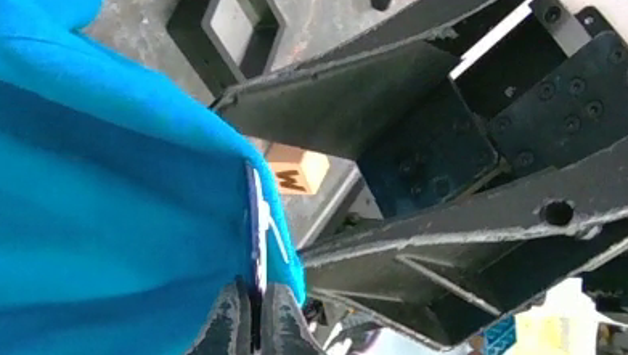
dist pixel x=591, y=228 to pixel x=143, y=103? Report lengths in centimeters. Roughly 13.4 cm.
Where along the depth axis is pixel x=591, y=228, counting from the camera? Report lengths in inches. Roughly 8.2 in.
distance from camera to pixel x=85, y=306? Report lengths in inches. Roughly 7.5 in.
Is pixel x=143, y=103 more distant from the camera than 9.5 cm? Yes.
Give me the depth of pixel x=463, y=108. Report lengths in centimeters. Roughly 25.1 cm.
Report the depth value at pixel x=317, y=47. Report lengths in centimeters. Roughly 52.4 cm.
